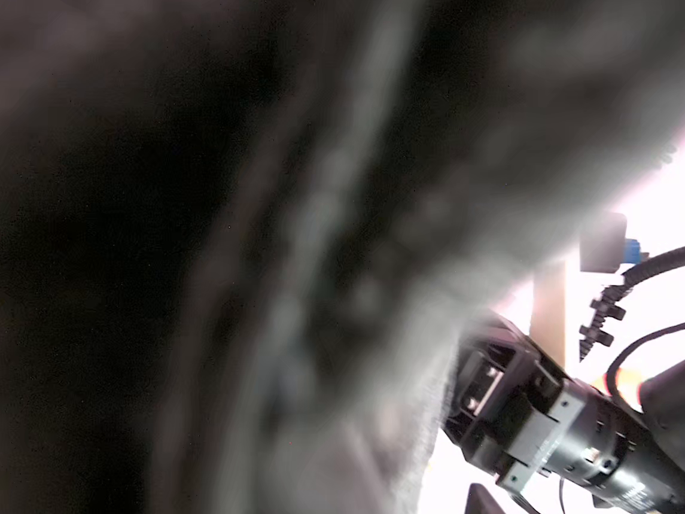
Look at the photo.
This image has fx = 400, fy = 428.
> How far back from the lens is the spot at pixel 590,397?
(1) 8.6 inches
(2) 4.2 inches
(1)
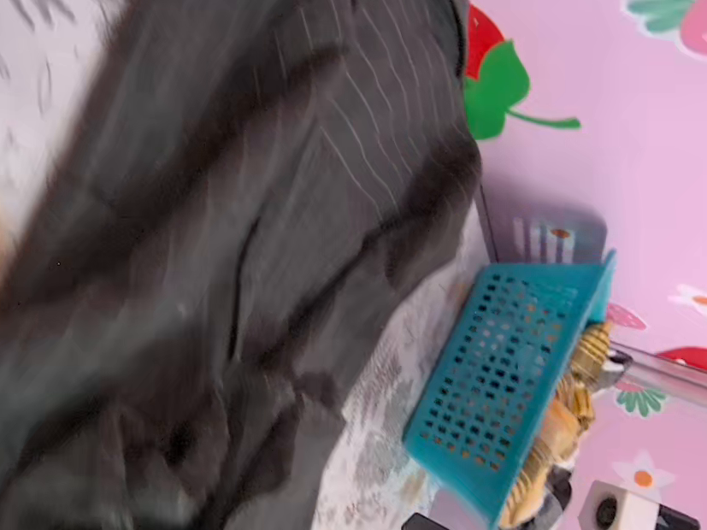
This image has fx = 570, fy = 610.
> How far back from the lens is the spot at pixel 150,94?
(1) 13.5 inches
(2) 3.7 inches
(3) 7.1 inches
(3)
